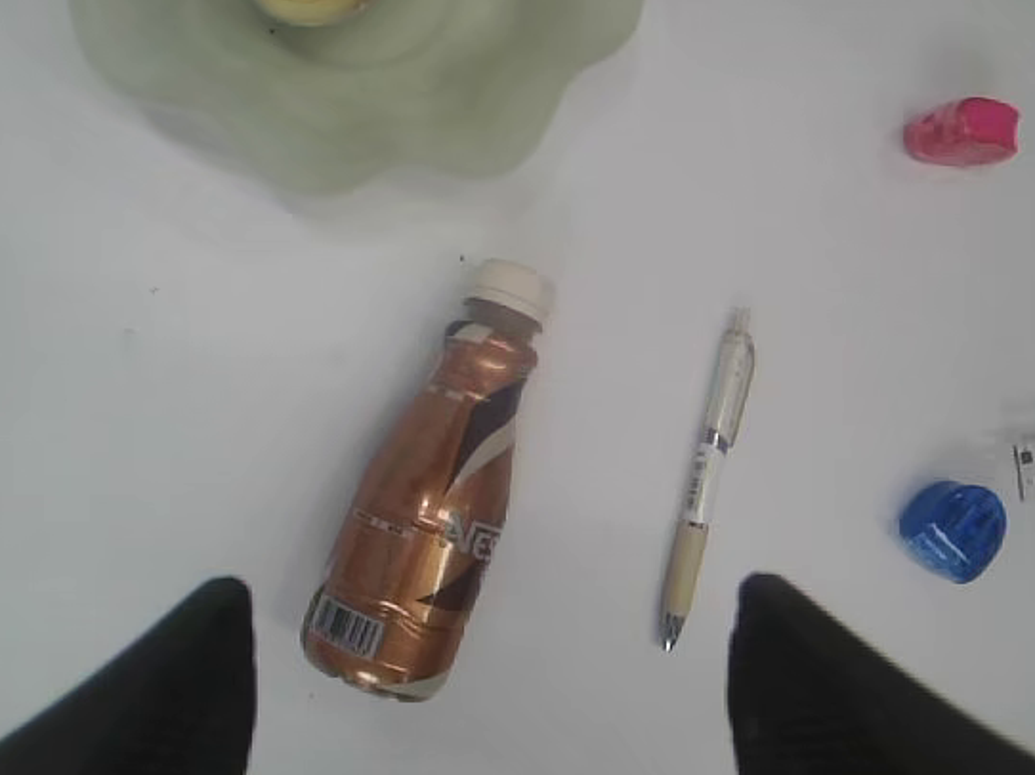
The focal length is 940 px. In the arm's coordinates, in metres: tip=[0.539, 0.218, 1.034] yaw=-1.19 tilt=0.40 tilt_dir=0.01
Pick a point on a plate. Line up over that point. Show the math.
Plate: at (447, 75)
Spot straight below the gripper: (394, 488)
Offset right in the image ≈ 0.024 m
Offset up in the image ≈ 0.165 m
Image right, in the arm's axes = (cos(yaw), sin(yaw)) = (cos(-1.19), sin(-1.19)) = (0.372, -0.928)
Image up, in the arm's axes = (-sin(yaw), cos(yaw)) = (0.928, 0.372)
Move = offset right × image right + offset up × image up = 0.024 × (0.372, -0.928) + 0.165 × (0.928, 0.372) = (0.162, 0.039) m
Goal = tip + move = (0.539, 0.218) + (0.162, 0.039) = (0.701, 0.257) m
Length of the move = √(0.162² + 0.039²) = 0.167 m
Already lined up (within 0.02 m)? 0.167 ≥ 0.02, so no
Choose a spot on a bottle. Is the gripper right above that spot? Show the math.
Bottle: at (392, 604)
Spot straight below the gripper: (394, 488)
Offset right in the image ≈ -0.001 m
Offset up in the image ≈ -0.040 m
Image right, in the arm's axes = (cos(yaw), sin(yaw)) = (cos(-1.19), sin(-1.19)) = (0.372, -0.928)
Image up, in the arm's axes = (-sin(yaw), cos(yaw)) = (0.928, 0.372)
Move = offset right × image right + offset up × image up = -0.001 × (0.372, -0.928) + (-0.040) × (0.928, 0.372) = (-0.037, -0.014) m
Goal = tip + move = (0.539, 0.218) + (-0.037, -0.014) = (0.502, 0.204) m
Length of the move = √((-0.037)² + (-0.014)²) = 0.040 m
Lined up (within 0.02 m)? 0.040 ≥ 0.02, so no
